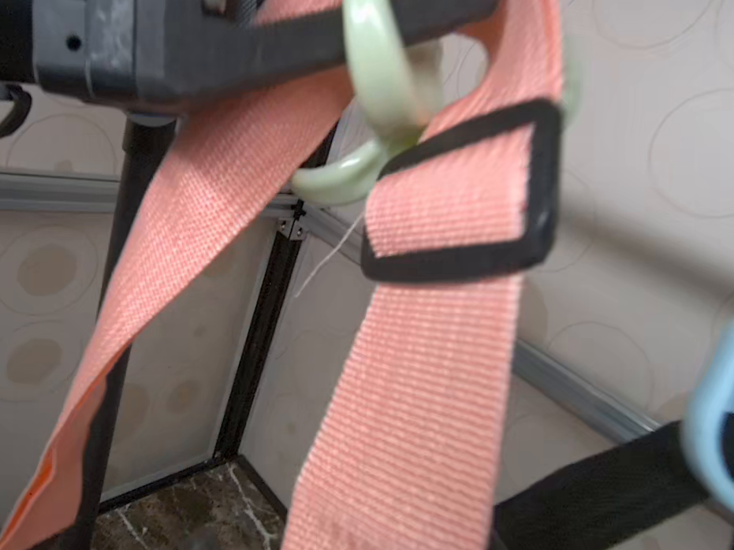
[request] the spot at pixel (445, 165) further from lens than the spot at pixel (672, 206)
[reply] No
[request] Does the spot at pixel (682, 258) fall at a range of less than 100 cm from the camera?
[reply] Yes
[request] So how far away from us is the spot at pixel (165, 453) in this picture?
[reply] 83.7 cm
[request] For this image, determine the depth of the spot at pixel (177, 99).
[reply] 9.8 cm
